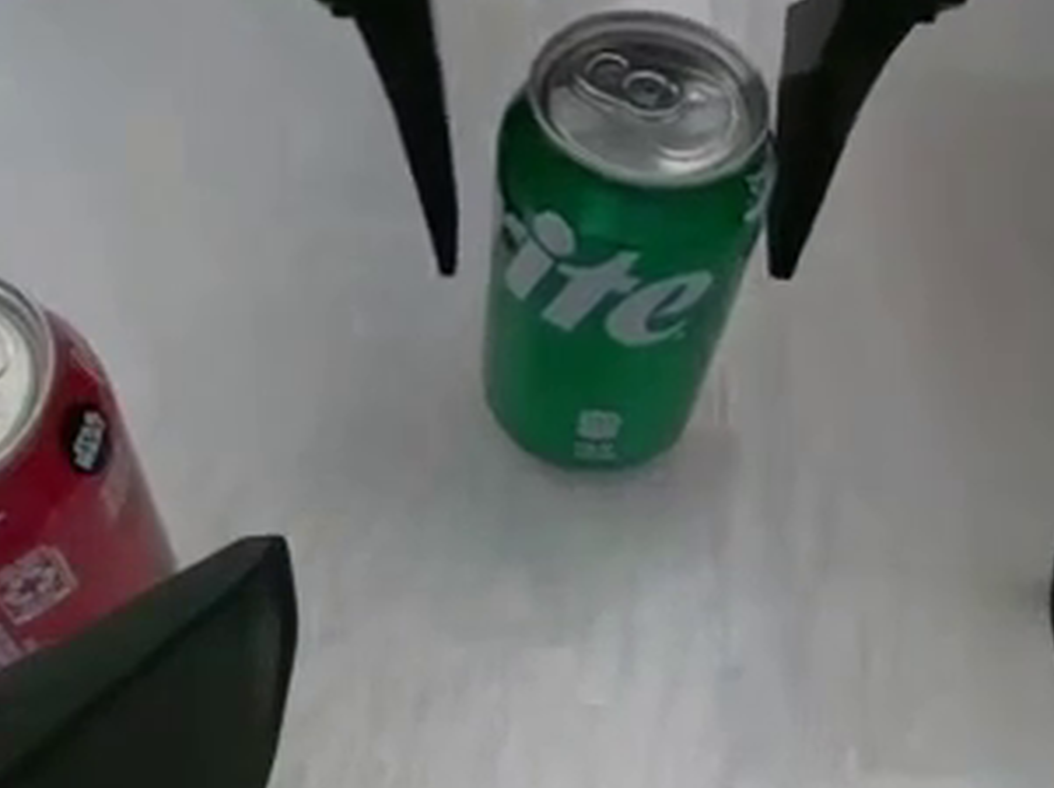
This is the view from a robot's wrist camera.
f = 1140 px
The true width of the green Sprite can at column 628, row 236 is 0.06 m.
